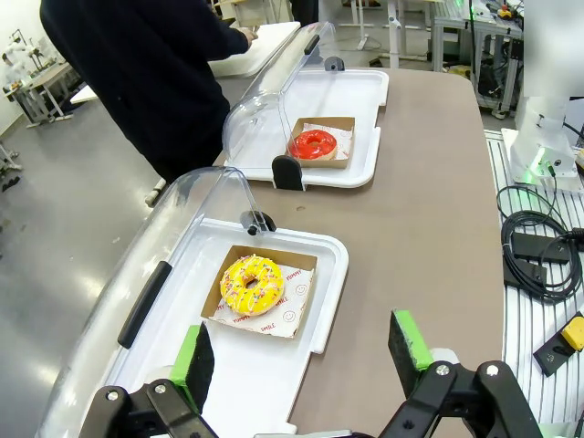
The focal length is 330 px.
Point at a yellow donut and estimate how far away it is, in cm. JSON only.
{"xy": [250, 301], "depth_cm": 45.0}
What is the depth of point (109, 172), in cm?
239.7
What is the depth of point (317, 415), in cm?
36.7
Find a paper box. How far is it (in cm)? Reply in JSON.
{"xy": [280, 321], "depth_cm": 45.1}
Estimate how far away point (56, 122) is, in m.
3.556
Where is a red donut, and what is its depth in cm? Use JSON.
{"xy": [315, 145], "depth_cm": 64.2}
